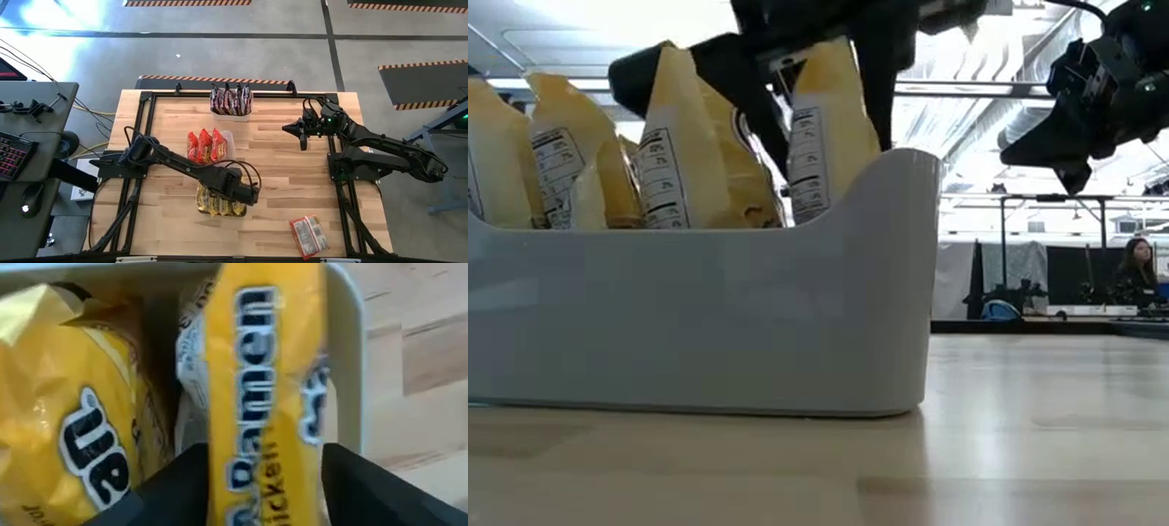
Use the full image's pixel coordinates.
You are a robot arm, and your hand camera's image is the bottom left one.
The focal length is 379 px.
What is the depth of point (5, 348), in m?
0.080
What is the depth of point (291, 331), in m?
0.074
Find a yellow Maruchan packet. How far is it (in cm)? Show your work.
Pixel: (267, 383)
Opposite edges: (207, 395), (324, 392)
Span in pixels = √((324 − 207)² + (395 − 392)²) = 117 px
True span ≈ 2.4 cm
Distance = focal length × true span ÷ span in pixels = 379 × 2.4 ÷ 117 = 7.8 cm
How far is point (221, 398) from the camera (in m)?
0.077
